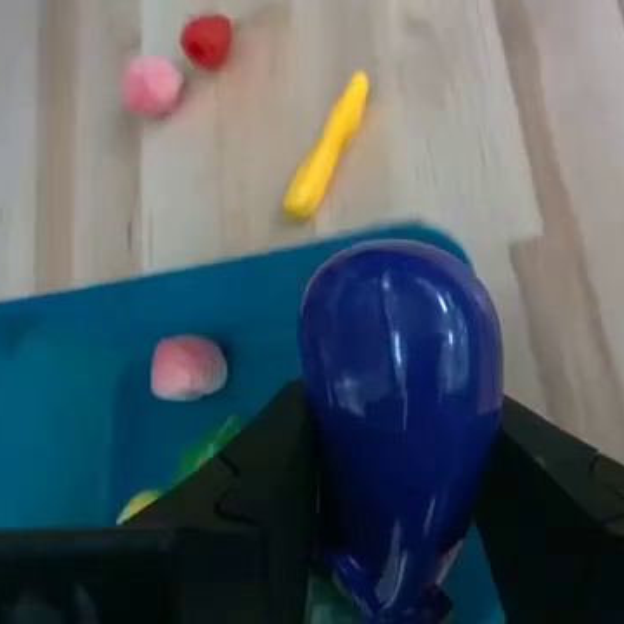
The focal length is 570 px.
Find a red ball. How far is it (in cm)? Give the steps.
Position in the image: (207, 33)
Endpoints: (181, 41), (231, 41)
Apparent size = 231 − 181 = 50 px
Physical size ≈ 2.3 cm
Distance = focal length × physical size ÷ apparent size = 570 × 2.3 ÷ 50 = 26.2 cm
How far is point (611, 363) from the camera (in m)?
0.19
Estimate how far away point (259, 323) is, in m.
0.22
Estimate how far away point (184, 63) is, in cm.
28.6
